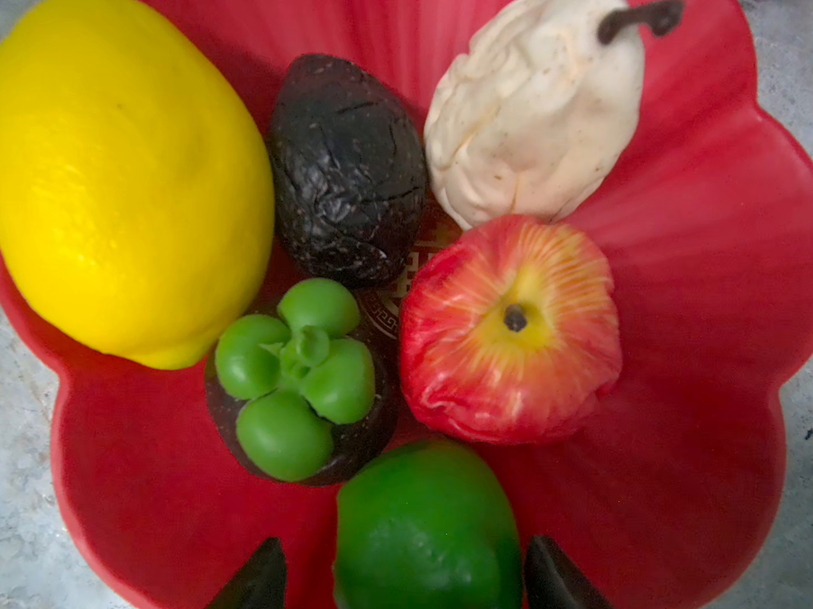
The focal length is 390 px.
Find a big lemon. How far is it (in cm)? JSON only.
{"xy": [119, 179], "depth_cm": 8.7}
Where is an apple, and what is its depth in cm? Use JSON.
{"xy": [508, 332], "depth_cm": 9.9}
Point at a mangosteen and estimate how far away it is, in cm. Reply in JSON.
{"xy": [299, 387], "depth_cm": 10.0}
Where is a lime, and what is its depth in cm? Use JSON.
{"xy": [425, 565], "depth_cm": 8.3}
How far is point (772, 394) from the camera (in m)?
0.118
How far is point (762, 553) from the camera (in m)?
0.166
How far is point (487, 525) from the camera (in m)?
0.090
